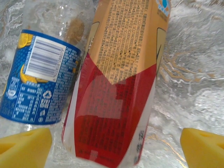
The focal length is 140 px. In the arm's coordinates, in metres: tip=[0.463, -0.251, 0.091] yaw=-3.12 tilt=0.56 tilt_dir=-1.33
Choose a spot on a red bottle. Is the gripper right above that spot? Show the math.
Red bottle: at (112, 105)
Where the gripper would land: (115, 135)
Gap right in the picture ≈ -0.002 m
Gap up in the picture ≈ 0.021 m
Picture right, in the arm's axes = (cos(yaw), sin(yaw)) = (cos(-3.12), sin(-3.12)) = (-1.000, -0.022)
Picture up, in the arm's axes = (-sin(yaw), cos(yaw)) = (0.022, -1.000)
Move = gap right * picture right + gap up * picture up = -0.002 * (-1.000, -0.022) + 0.021 * (0.022, -1.000) = (0.002, -0.021) m
Target = tip + move = (0.463, -0.251) + (0.002, -0.021) = (0.465, -0.272) m
Distance to move = sqrt(0.002^2 + (-0.021)^2) = 0.021 m
Lined up (within 0.02 m)? 0.021 >= 0.02, so no
